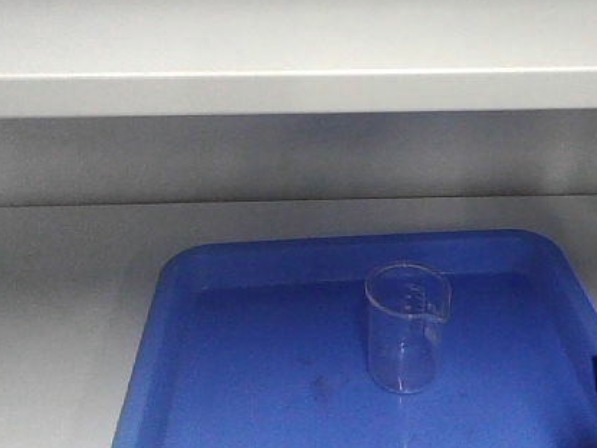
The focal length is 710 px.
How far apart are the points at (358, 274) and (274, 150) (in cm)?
17.8
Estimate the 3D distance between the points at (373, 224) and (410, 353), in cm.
18.4
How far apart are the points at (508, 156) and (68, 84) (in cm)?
51.4
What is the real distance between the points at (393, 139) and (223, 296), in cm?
23.4
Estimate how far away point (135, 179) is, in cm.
72.2
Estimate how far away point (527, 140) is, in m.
0.722
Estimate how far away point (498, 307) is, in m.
0.577
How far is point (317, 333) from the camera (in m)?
0.549
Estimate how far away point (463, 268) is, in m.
0.610
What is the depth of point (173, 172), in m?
0.718
